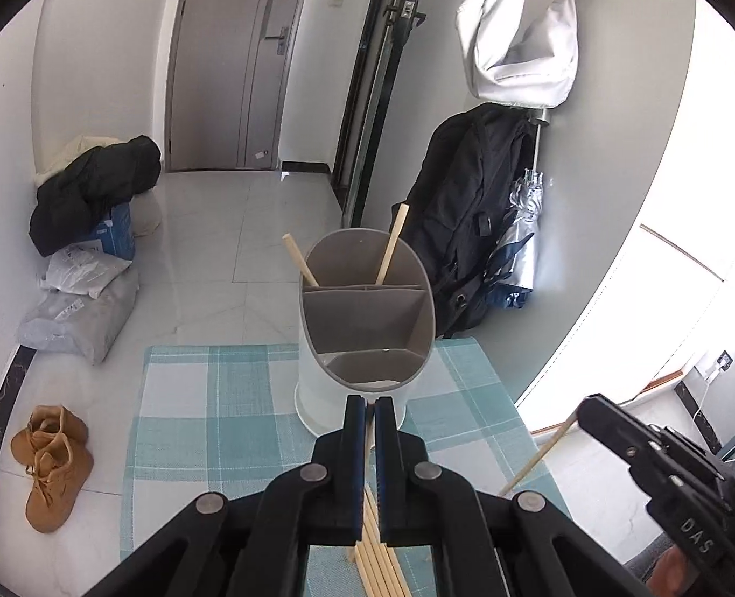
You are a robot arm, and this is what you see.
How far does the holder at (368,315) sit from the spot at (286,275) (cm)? around 100.1 cm
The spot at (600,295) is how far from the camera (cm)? around 38.9 cm
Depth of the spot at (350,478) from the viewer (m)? around 0.072 m
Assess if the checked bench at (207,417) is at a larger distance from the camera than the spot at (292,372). no
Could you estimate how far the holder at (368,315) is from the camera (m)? around 0.278 m
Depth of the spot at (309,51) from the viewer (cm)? around 174.0 cm
